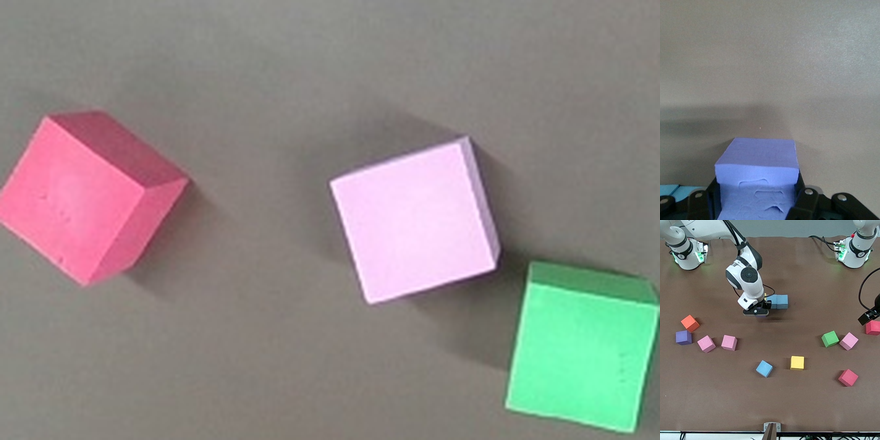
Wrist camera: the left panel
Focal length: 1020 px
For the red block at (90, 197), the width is 8.0 centimetres.
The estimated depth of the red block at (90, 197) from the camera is 49.0 centimetres.
